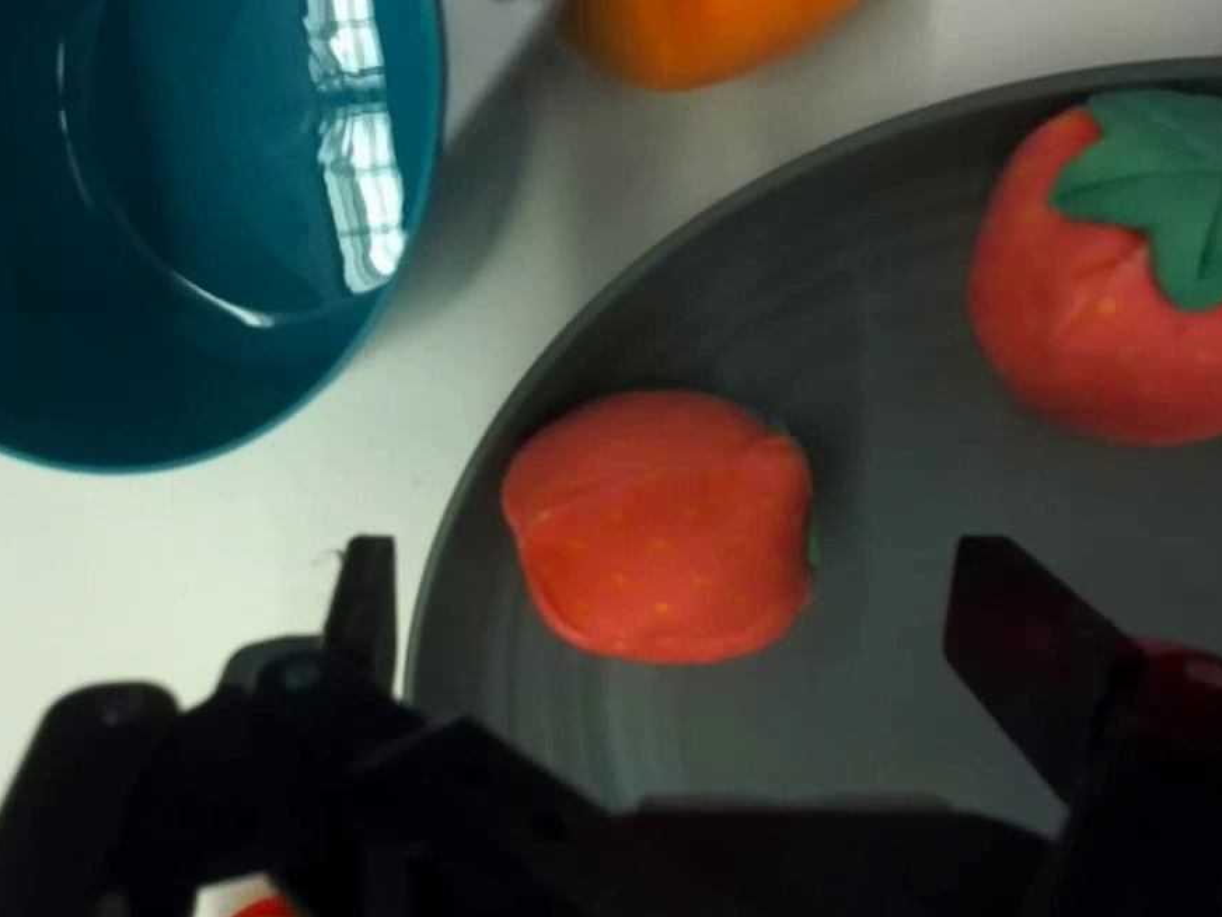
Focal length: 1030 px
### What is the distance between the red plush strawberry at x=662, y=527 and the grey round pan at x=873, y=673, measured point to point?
about 8 centimeters

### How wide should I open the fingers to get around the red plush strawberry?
about 5 centimeters

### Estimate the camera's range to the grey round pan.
about 21 centimeters

